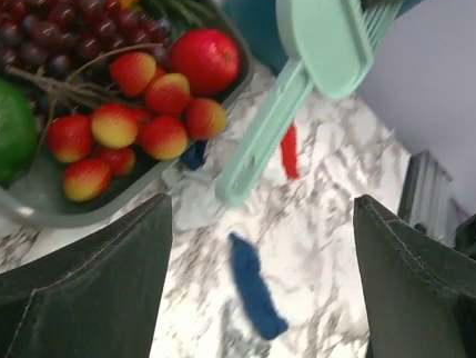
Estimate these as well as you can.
the handle located at (270, 125) major axis length: 7.9 cm
3D dist the pale green dustpan located at (321, 22) to the handle located at (270, 125): 5.9 cm
the handle located at (270, 125) z-depth: 21.7 cm
